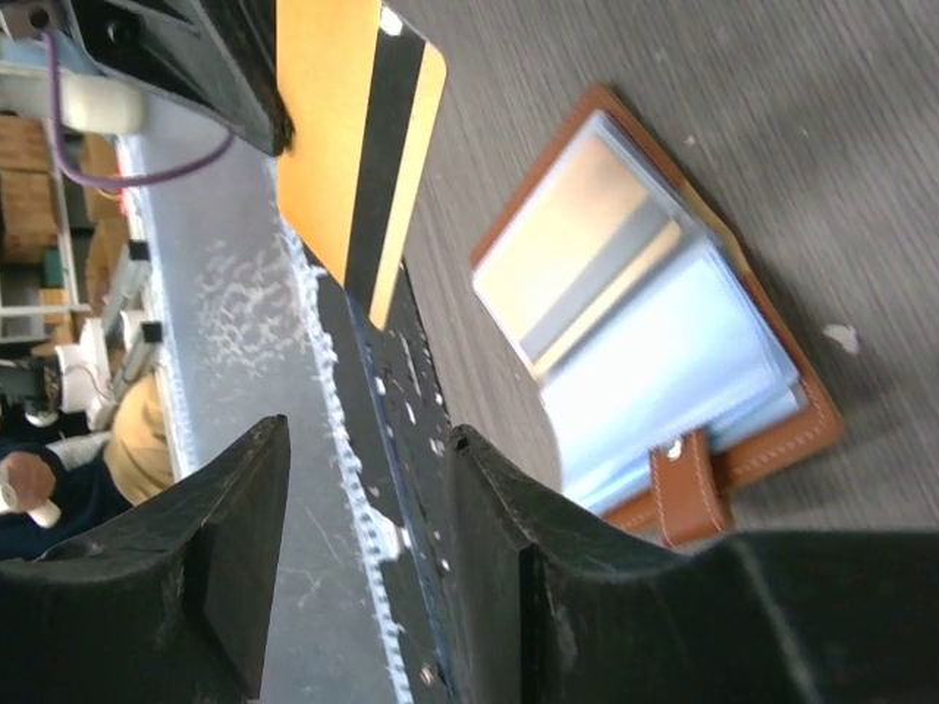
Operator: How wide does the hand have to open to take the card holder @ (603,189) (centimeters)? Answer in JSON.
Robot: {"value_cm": 9.4}
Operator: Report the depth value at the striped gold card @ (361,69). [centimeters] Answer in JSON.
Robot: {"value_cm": 12.8}
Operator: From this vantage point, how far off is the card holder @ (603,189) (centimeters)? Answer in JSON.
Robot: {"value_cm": 23.8}
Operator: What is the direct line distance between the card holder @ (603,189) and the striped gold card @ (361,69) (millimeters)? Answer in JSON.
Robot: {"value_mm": 141}
